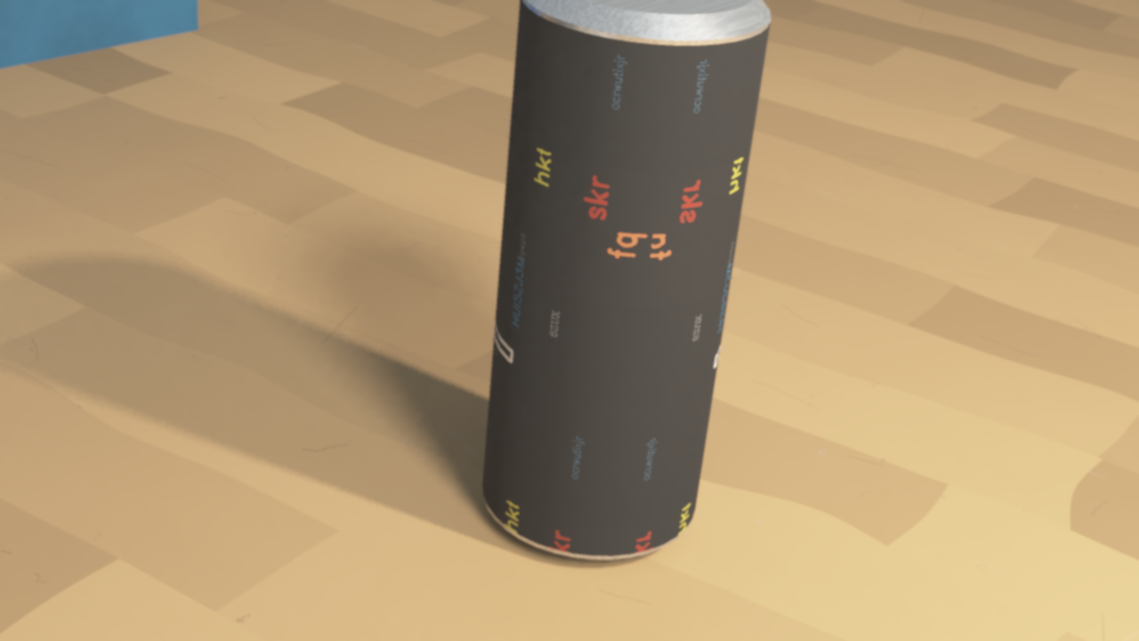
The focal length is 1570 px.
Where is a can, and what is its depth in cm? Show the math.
Pixel: (617, 265)
Edge pixels: (500, 267), (728, 285)
Span in the image = sqrt((728 - 500)**2 + (285 - 267)**2) = 229 px
True span ~ 5.1 cm
Distance from the camera = focal length * true span / span in the image = 1570 * 5.1 / 229 = 35.0 cm
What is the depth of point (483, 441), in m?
0.416
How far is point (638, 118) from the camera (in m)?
0.317
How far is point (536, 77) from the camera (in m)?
0.325
